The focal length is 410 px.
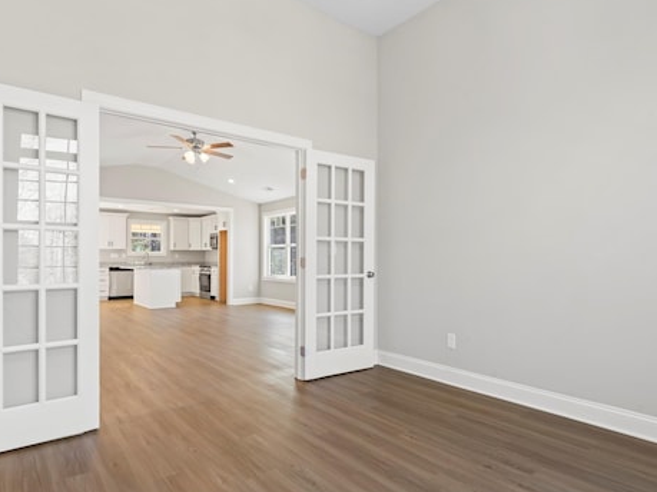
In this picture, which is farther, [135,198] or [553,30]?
[135,198]

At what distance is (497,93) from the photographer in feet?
10.2

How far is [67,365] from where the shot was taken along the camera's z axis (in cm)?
252

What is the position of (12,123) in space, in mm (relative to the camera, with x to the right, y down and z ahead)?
(-1720, -664, 2409)

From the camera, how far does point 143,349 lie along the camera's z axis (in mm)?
4910

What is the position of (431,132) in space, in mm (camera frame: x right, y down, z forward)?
(930, -1008, 3616)

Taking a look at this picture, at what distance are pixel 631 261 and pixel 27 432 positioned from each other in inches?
143

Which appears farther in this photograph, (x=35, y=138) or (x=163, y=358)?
(x=163, y=358)

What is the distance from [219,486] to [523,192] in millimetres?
2664

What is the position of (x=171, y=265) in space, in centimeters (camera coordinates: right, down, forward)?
(-453, 59, 1226)

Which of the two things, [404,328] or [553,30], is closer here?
[553,30]

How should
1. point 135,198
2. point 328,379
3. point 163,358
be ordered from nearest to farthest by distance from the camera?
point 328,379, point 163,358, point 135,198

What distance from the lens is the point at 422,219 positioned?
3667 millimetres

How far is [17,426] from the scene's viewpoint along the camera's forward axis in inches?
92.1

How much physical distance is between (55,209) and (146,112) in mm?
833

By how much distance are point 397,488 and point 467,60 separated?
316 cm

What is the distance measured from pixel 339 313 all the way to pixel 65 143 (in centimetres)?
240

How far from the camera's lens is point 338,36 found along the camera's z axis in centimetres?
393

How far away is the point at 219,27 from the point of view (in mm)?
3199

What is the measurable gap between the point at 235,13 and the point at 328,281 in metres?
2.28

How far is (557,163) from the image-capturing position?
8.95 feet

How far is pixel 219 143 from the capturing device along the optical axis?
21.4 ft

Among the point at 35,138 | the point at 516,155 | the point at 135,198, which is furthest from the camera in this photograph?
the point at 135,198
